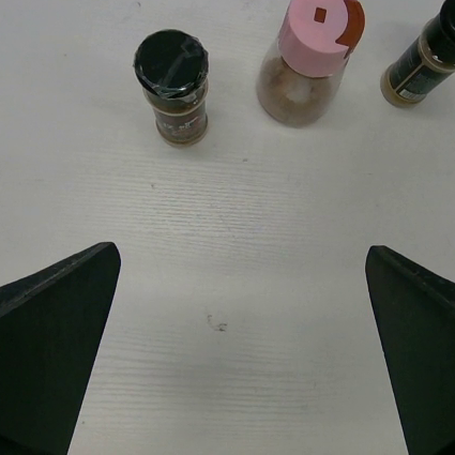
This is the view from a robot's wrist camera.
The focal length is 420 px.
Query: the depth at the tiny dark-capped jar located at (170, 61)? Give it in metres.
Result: ~0.228 m.
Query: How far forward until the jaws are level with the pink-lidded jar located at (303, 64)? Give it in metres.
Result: ~0.146 m.
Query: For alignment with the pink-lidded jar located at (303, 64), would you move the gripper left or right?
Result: Right.
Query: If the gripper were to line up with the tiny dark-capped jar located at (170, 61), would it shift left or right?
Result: Left.
